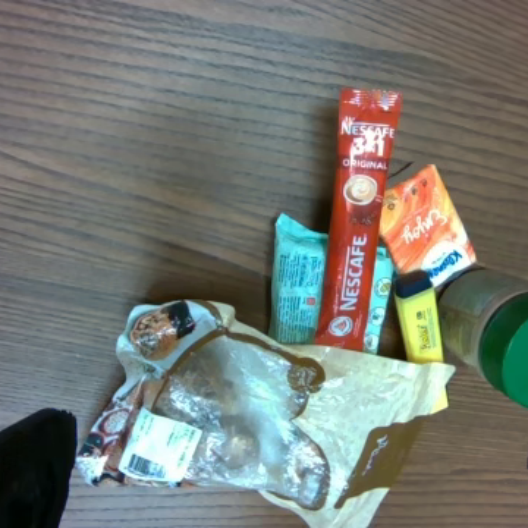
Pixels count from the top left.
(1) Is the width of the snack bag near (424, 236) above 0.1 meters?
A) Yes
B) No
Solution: B
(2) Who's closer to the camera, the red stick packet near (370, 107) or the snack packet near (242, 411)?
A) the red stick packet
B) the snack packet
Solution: A
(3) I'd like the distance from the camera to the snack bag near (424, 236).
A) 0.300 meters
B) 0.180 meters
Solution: A
